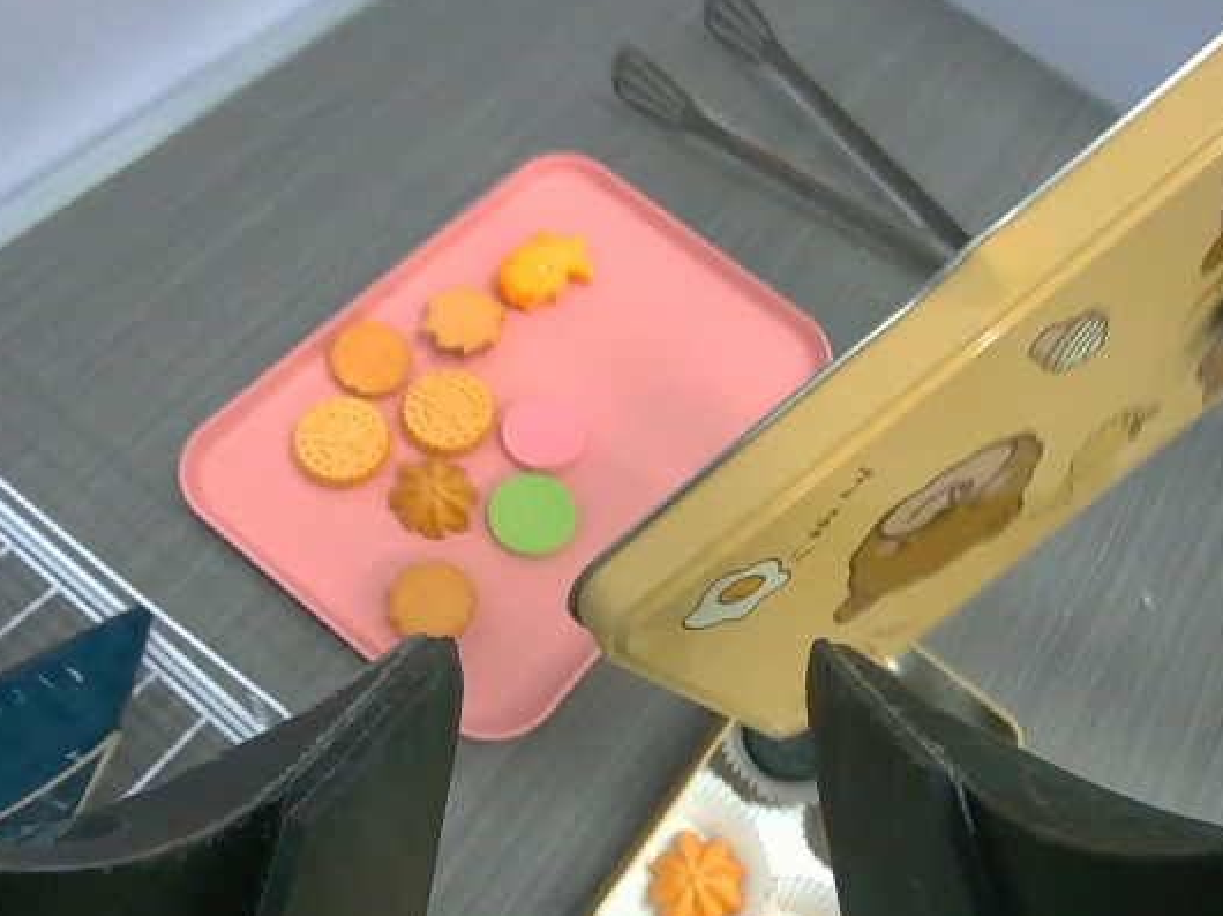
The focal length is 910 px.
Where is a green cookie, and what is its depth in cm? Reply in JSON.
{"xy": [534, 508], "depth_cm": 45.5}
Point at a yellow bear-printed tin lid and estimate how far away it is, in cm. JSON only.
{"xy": [1067, 347], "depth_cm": 16.1}
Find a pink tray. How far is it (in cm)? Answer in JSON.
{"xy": [677, 347], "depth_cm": 51.4}
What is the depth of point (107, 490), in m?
0.43
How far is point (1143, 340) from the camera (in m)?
0.18
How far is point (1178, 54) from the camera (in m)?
0.65
